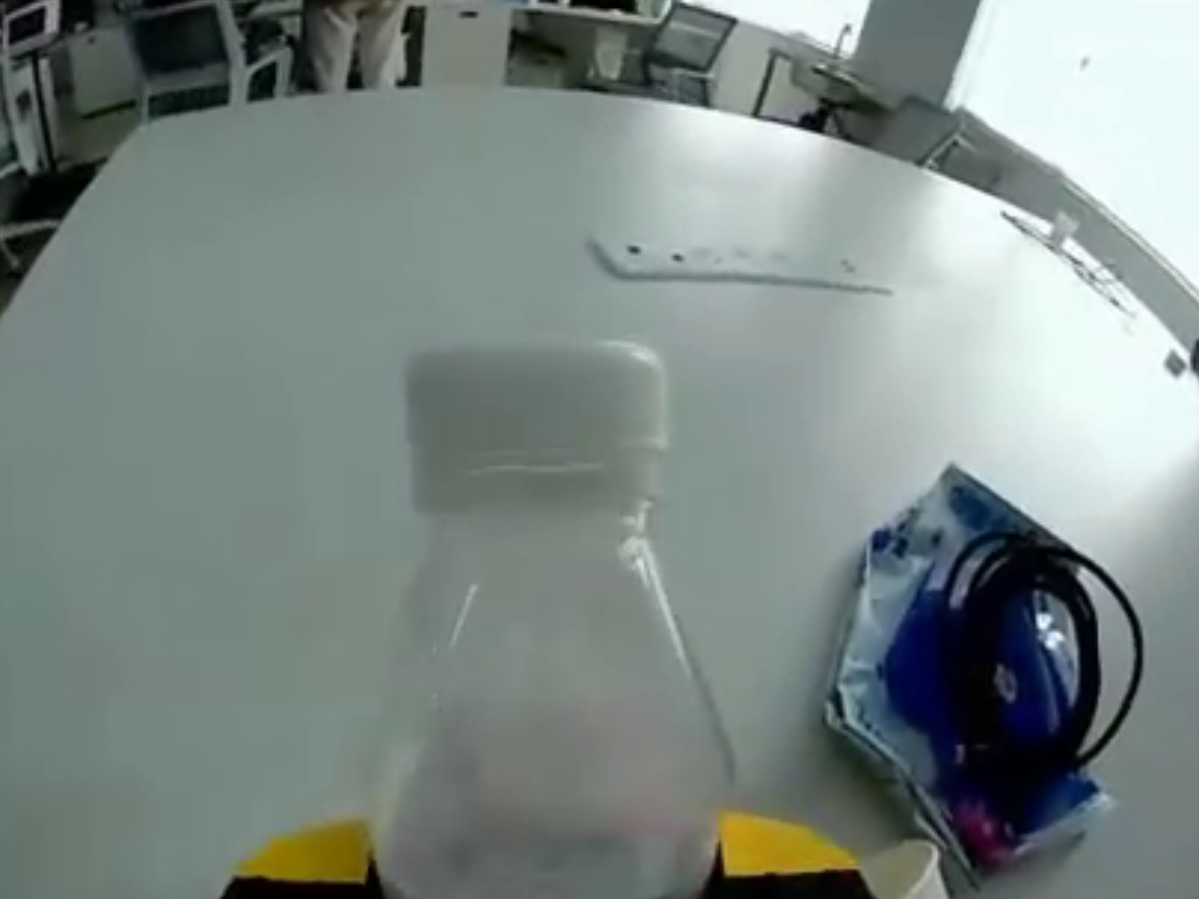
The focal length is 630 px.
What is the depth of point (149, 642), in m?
0.197
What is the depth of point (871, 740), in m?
0.181
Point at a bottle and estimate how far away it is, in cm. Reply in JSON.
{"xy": [550, 775], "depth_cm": 6.8}
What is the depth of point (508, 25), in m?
2.137
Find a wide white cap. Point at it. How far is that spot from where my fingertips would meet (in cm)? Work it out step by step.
Where the fingertips would meet: pixel (534, 788), depth ≈ 12.4 cm
Wide white cap: pixel (532, 419), depth ≈ 6.3 cm
Forward = object depth - fingertip depth = 6.3 - 12.4 = -6.1 cm
Right of the fingertips ≈ 0.1 cm
Down from the fingertips ≈ -6.3 cm
Distance = sqrt(forward^2 + right^2 + down^2) = sqrt((-6.1)^2 + 0.1^2 + (-6.3)^2) = 8.8 cm
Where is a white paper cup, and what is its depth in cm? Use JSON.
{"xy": [900, 876], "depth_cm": 13.3}
